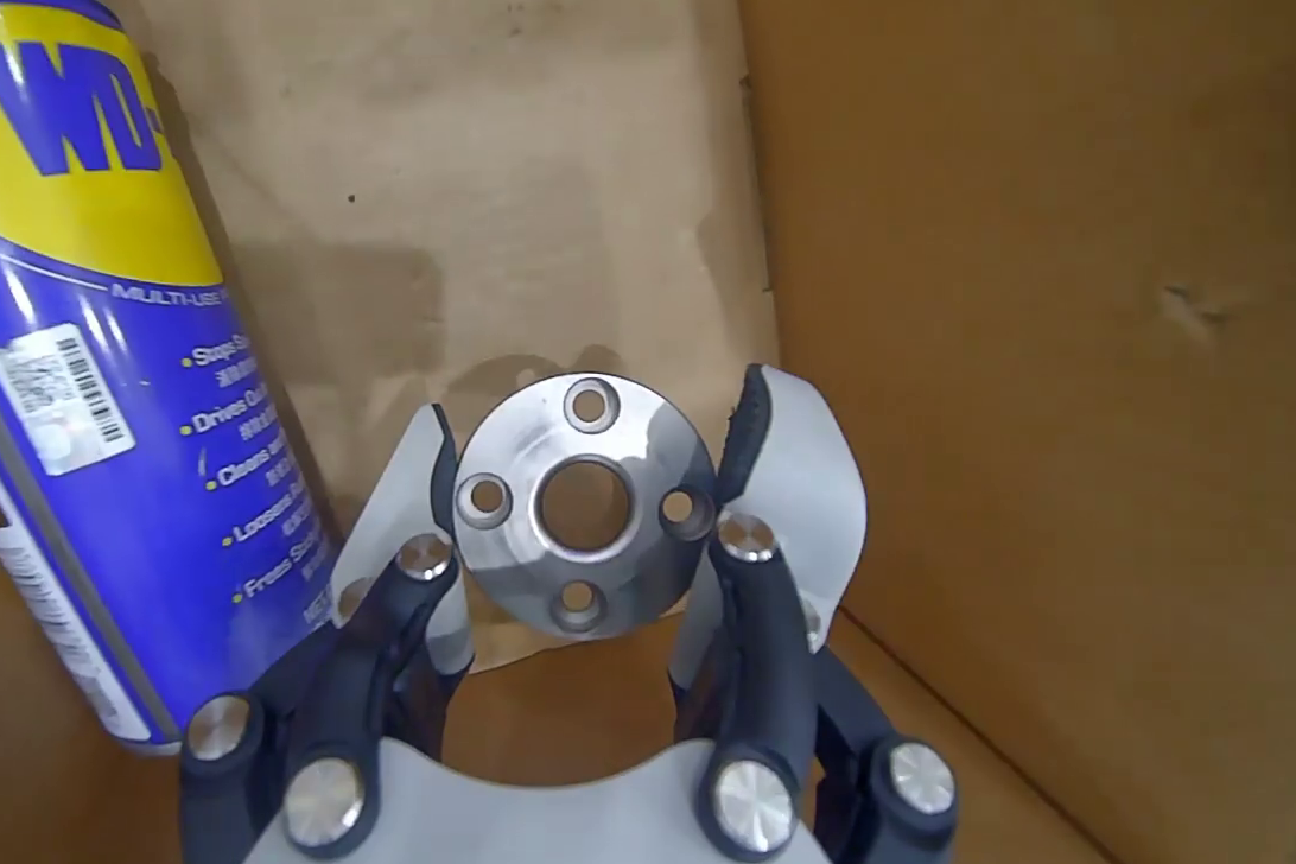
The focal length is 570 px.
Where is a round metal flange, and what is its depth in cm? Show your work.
Location: (616, 423)
Edges: (540, 629), (622, 377)
Span in pixels = sqrt((622 - 540)**2 + (629 - 377)**2) = 265 px
Physical span ~ 5.2 cm
Distance = focal length * physical span / span in pixels = 570 * 5.2 / 265 = 11.2 cm
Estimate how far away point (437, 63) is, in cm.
15.1
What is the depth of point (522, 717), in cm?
18.7
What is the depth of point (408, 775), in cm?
6.2
